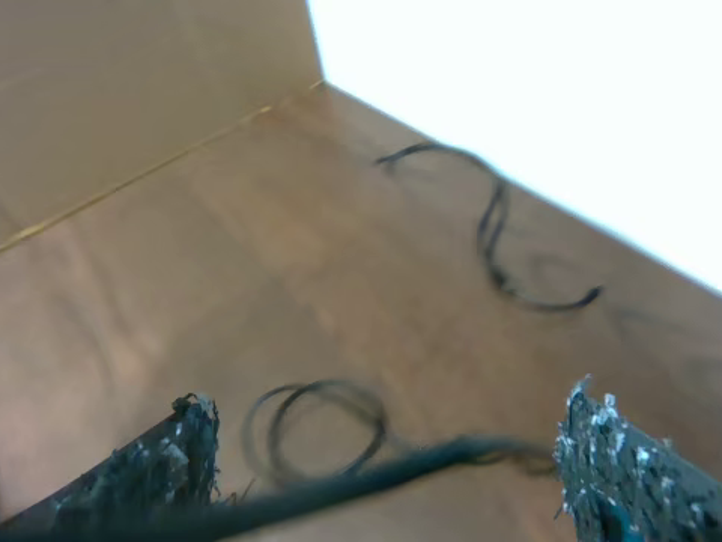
Report the depth value at the spot at pixel (536, 277). Use centimetres. Round it. 59 cm
So which is further, the spot at pixel (157, 344) or the spot at pixel (694, 407)? the spot at pixel (157, 344)
Is the spot at pixel (576, 325) nearer to the point the photo was taken from than the spot at pixel (182, 268)? yes
How far does the spot at pixel (106, 476) lie from the point of view of this shot? Use centimetres. Round it. 7 cm
How far would I have to move to get from the spot at pixel (157, 344) to the spot at pixel (576, 325) in a straight line? Use centimetres. Round it. 50 cm
